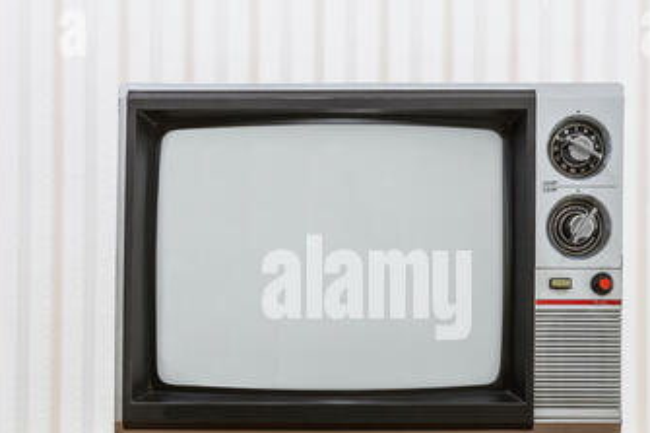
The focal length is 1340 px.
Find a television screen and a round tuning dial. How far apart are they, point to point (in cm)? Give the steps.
Television screen: pixel (330, 255), depth ≈ 106.3 cm
Round tuning dial: pixel (579, 226), depth ≈ 105.4 cm
Gap in the image plane ≈ 19.7 cm
Depth gap = 106.3 - 105.4 = 0.9 cm
Straight-line distance = √(gap in the image plane² + depth gap²) = √(19.7² + 0.9²) = 19.7 cm
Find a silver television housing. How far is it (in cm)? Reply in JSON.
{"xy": [557, 333], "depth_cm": 105.7}
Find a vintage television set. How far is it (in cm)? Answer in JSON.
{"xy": [369, 274], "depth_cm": 106.3}
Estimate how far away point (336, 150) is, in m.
1.068
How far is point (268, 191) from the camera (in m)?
1.066
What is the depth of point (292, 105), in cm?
105.9
